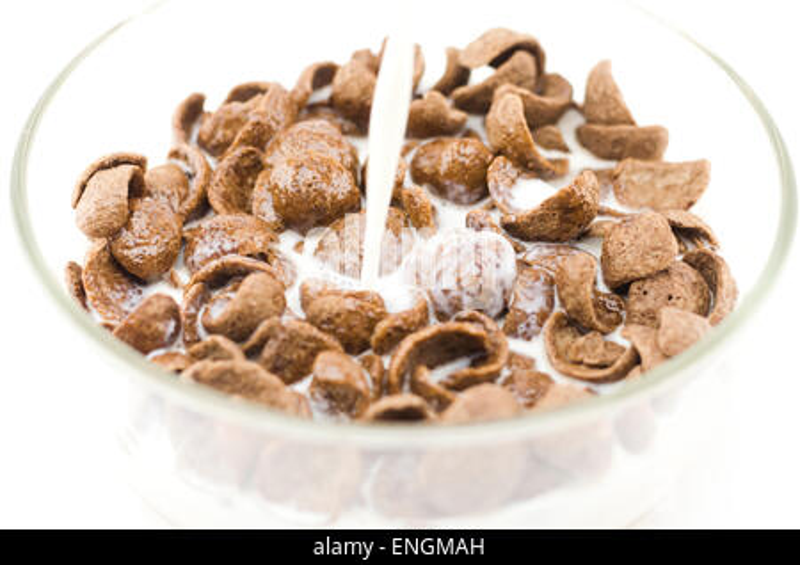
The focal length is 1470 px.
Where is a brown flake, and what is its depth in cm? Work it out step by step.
Pixel: (660, 183)
Edges: (614, 185), (708, 182)
Apparent size = sqrt((708 - 614)^2 + (185 - 182)^2) = 94 px
Physical size: about 2.1 cm
Distance from the camera = focal length * physical size / apparent size = 1470 * 2.1 / 94 = 32.8 cm
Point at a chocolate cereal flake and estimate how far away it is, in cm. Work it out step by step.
Pixel: (559, 214)
Edges: (512, 235), (598, 192)
Apparent size = sqrt((598 - 512)^2 + (235 - 192)^2) = 96 px
Physical size: about 2.0 cm
Distance from the camera = focal length * physical size / apparent size = 1470 * 2.0 / 96 = 30.6 cm
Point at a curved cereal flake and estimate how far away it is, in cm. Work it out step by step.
Pixel: (248, 384)
Edges: (191, 366), (308, 407)
Apparent size = sqrt((308 - 191)^2 + (407 - 366)^2) = 124 px
Physical size: about 2.2 cm
Distance from the camera = focal length * physical size / apparent size = 1470 * 2.2 / 124 = 26.1 cm
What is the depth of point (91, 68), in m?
0.32
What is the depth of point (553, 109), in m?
0.34
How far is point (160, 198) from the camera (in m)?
0.32
